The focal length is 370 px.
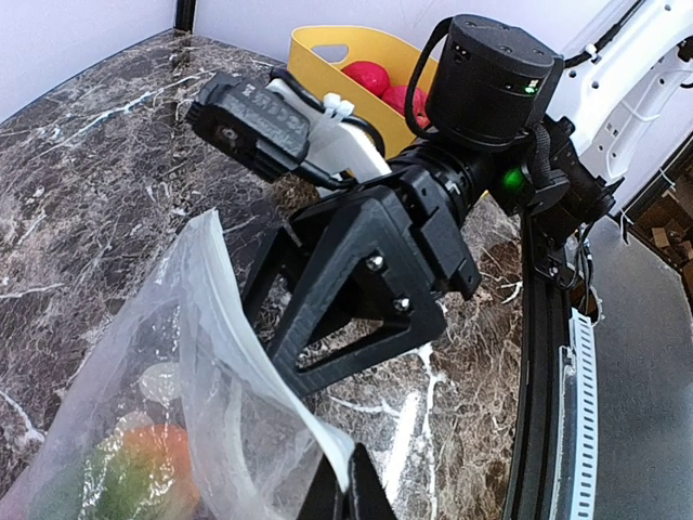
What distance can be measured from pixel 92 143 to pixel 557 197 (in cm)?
46.8

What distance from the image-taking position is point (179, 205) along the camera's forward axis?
13.40 inches

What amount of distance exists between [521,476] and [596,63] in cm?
34.7

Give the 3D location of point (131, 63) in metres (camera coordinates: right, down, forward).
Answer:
(-0.329, -0.316, 0.472)

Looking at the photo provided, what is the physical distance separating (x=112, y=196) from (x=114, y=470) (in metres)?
0.256

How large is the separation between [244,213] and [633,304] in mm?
608

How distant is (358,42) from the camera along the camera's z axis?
1.589 ft

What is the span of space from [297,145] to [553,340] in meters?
0.380

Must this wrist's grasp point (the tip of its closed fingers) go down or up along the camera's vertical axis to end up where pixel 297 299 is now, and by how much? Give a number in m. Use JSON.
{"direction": "up", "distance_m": 0.040}

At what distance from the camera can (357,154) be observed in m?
0.166

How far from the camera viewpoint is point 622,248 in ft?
1.872

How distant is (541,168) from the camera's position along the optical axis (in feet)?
0.681

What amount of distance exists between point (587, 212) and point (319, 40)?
0.418 meters

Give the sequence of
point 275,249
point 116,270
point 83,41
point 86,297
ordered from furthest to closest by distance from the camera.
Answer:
point 83,41 > point 116,270 > point 86,297 > point 275,249

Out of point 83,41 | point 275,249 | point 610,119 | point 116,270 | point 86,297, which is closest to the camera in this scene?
point 275,249

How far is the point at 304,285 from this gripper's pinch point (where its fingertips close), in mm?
64

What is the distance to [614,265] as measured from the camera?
0.522 meters

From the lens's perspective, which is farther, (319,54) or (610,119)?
(319,54)

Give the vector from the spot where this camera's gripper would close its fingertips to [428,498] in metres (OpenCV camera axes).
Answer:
(0.068, 0.130, 0.151)

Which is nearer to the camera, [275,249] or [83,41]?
[275,249]

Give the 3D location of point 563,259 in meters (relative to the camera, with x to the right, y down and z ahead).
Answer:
(0.322, -0.003, 0.463)

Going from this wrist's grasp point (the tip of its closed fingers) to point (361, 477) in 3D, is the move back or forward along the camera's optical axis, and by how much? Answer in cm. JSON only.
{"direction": "back", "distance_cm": 2.0}

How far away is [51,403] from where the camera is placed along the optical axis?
20.2cm

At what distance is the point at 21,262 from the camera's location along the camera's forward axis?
0.821 feet

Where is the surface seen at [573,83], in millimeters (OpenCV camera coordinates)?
(169, -127, 207)

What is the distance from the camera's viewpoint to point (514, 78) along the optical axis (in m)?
0.143
